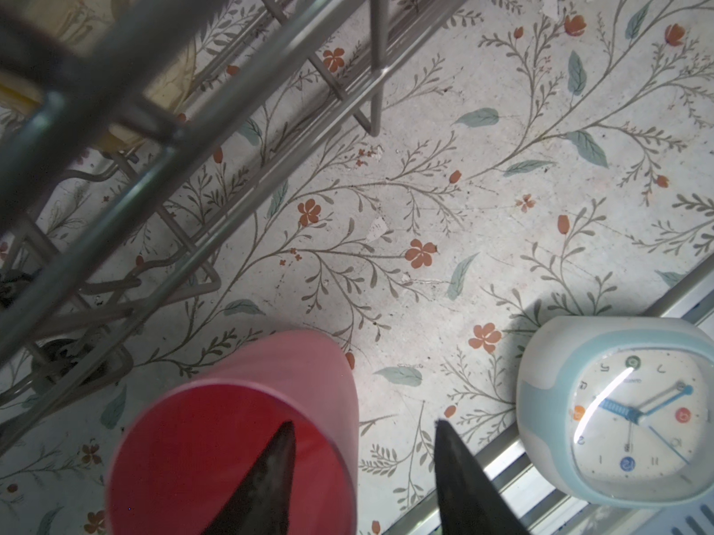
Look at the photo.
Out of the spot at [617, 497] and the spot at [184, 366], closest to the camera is the spot at [617, 497].
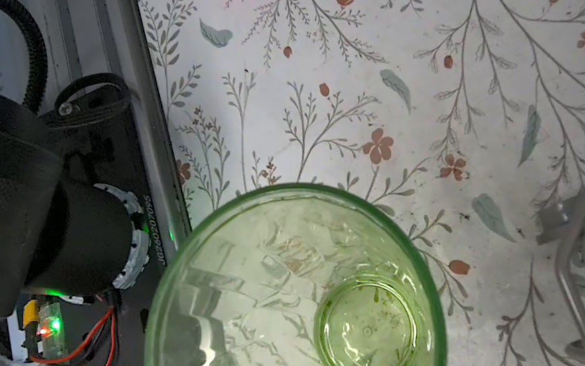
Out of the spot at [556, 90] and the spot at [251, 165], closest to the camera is the spot at [556, 90].
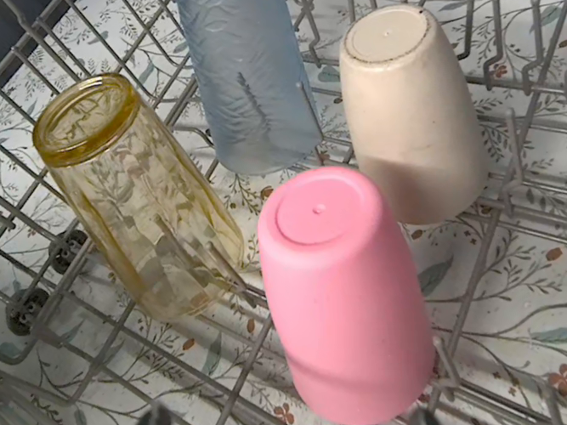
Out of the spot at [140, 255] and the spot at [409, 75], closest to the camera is the spot at [409, 75].
